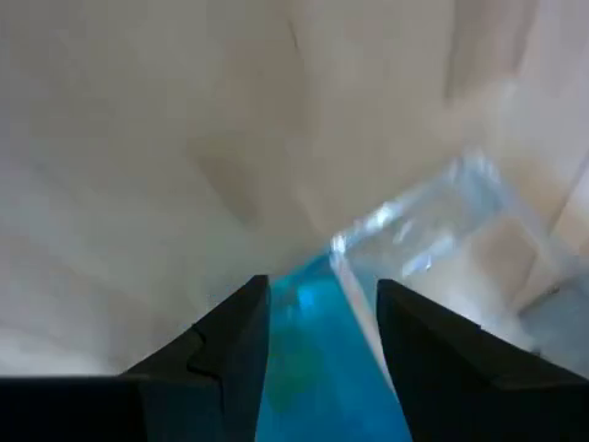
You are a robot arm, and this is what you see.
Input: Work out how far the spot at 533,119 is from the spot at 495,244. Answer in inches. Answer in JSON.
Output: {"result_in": 3.6}
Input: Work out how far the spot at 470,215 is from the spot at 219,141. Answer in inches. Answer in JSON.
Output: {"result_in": 4.7}
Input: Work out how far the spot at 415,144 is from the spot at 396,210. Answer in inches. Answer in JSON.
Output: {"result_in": 1.3}
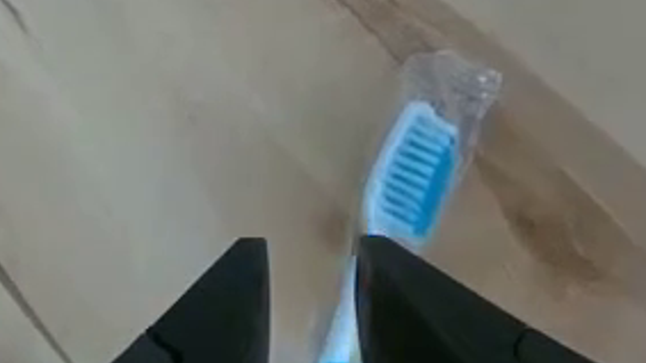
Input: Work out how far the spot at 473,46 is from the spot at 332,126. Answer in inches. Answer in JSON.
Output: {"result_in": 1.5}
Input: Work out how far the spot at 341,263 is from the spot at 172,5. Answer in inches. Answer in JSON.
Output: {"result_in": 3.2}
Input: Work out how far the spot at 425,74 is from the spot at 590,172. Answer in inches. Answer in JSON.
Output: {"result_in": 1.7}
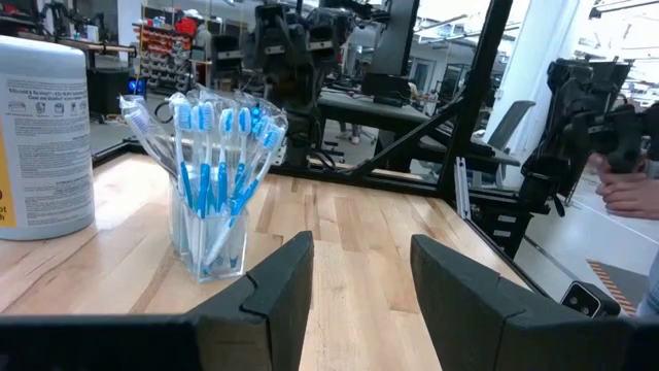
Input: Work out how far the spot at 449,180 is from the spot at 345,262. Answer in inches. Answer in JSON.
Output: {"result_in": 16.3}
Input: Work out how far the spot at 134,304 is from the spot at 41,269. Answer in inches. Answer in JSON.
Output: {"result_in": 3.9}
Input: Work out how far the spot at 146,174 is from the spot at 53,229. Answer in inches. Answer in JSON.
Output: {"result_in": 6.8}
